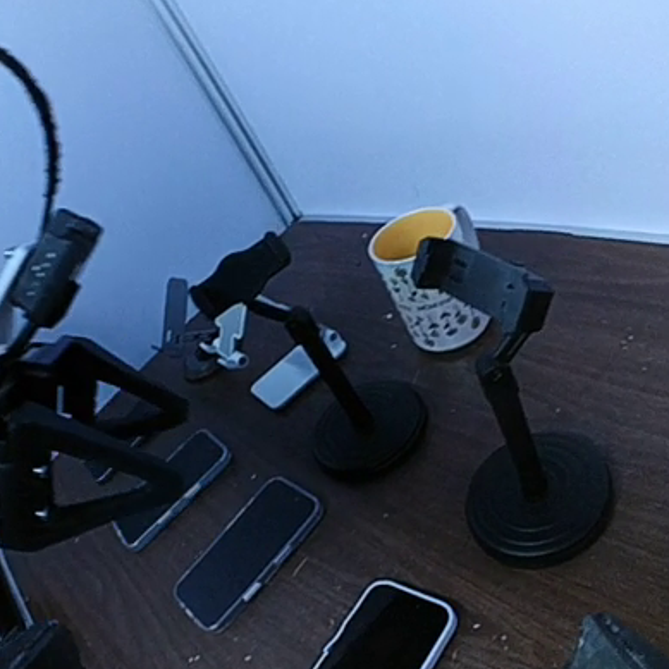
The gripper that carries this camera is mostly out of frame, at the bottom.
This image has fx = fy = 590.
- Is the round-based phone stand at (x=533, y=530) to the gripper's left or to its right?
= right
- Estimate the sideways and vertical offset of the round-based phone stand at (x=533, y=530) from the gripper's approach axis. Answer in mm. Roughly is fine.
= right by 148, down by 176
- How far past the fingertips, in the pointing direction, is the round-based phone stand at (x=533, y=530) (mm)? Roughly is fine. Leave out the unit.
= 225
